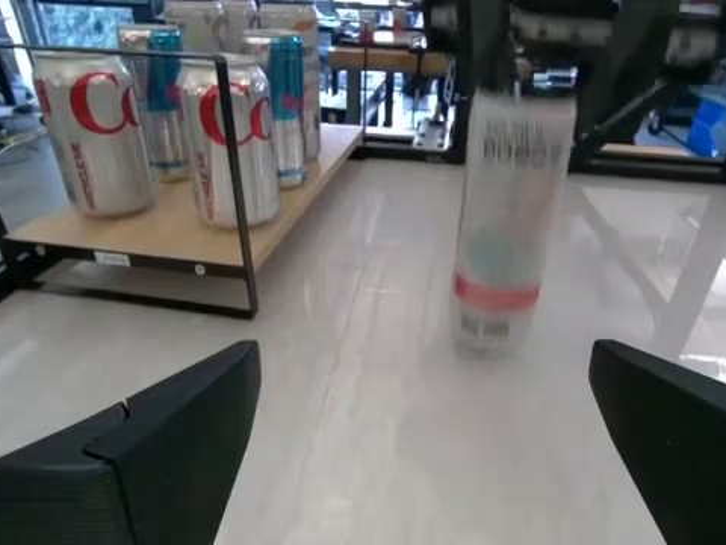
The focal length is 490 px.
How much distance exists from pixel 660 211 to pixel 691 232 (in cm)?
6.2

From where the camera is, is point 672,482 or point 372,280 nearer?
point 672,482

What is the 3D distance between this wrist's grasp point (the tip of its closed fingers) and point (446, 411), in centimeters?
20.1

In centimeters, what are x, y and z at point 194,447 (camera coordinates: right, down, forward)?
(-2.7, 2.8, 7.8)

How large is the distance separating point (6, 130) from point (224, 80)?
2.974m

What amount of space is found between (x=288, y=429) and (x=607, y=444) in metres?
0.185

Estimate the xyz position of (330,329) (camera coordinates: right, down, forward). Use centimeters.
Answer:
(-2.4, 4.2, 36.6)

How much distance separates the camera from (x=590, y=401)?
1.001ft

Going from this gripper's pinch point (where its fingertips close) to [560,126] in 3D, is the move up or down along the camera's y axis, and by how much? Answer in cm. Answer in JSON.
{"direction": "up", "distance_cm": 9.1}

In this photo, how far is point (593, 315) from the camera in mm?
393

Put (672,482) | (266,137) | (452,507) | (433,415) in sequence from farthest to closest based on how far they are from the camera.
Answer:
(266,137) > (433,415) > (452,507) > (672,482)

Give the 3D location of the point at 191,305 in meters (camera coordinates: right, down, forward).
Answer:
(-0.131, 0.025, 0.380)

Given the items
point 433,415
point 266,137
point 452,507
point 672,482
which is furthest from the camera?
point 266,137

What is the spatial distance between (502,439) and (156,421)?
0.813ft

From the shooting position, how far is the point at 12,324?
35.9cm

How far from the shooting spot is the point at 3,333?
13.80 inches

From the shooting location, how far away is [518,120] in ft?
0.767

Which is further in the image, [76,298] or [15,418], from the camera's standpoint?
[76,298]

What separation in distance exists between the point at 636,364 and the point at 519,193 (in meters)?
0.172

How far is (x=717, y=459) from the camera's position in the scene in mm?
70

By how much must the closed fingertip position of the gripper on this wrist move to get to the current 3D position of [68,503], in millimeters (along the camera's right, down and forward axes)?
(-45, 4, -57)

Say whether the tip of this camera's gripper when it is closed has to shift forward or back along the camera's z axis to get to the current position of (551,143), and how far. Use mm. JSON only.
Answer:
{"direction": "forward", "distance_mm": 128}

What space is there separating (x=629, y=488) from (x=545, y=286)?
20.8cm

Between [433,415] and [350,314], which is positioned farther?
[350,314]

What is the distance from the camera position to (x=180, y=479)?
74mm

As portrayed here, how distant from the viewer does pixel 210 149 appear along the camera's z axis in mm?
354

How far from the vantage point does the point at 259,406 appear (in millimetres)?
297
